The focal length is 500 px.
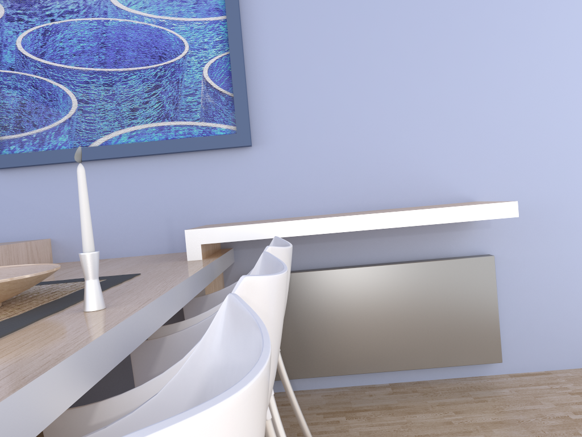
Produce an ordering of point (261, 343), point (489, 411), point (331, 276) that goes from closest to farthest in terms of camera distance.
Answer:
point (261, 343), point (489, 411), point (331, 276)

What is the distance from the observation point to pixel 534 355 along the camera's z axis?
2.42 metres

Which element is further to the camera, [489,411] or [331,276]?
[331,276]

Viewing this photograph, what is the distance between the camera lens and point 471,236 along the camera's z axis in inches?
94.9

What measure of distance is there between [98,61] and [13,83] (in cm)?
42

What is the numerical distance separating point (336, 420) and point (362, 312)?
19.7 inches

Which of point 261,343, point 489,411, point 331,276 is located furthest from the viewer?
point 331,276

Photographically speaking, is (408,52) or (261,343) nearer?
(261,343)

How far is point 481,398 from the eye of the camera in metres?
2.18

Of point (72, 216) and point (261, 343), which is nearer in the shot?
point (261, 343)

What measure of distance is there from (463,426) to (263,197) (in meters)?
1.29

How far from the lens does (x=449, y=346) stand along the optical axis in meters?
2.35

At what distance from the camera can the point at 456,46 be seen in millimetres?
2383

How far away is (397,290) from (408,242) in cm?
24

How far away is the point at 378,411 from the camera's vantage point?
2.13 m

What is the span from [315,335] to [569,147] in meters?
1.49

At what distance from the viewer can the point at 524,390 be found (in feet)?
7.29

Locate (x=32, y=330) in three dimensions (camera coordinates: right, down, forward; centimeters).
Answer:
(-47, 20, 91)

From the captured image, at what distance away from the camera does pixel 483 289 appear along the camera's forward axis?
2.34 metres

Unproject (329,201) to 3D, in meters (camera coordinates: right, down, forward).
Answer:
(0.18, -0.08, 2.42)

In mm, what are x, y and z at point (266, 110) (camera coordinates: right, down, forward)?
(-118, -515, 2412)

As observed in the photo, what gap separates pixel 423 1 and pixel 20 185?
2123 mm

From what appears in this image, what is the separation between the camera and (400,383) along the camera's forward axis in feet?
7.97
